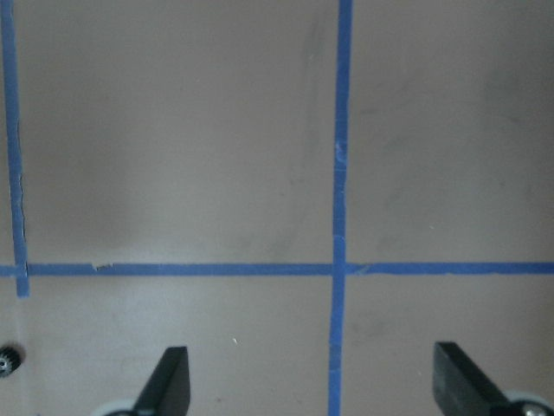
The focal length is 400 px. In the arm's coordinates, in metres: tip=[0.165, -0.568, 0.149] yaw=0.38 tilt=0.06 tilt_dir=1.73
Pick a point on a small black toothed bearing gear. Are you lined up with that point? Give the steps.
Small black toothed bearing gear: pixel (10, 359)
Spot straight below the gripper: (292, 272)
Error right in the picture ≈ -0.222 m
Error up in the picture ≈ -0.063 m
Picture right, in the arm's axes = (cos(yaw), sin(yaw)) = (cos(0.38), sin(0.38)) = (0.929, 0.371)
Picture up, in the arm's axes = (-sin(yaw), cos(yaw)) = (-0.371, 0.929)
Move = error right × picture right + error up × picture up = -0.222 × (0.929, 0.371) + (-0.063) × (-0.371, 0.929) = (-0.183, -0.141) m
Goal = tip + move = (0.165, -0.568) + (-0.183, -0.141) = (-0.018, -0.709) m
Distance to move = √((-0.183)² + (-0.141)²) = 0.231 m
Lined up (within 0.02 m)? 0.231 ≥ 0.02, so no
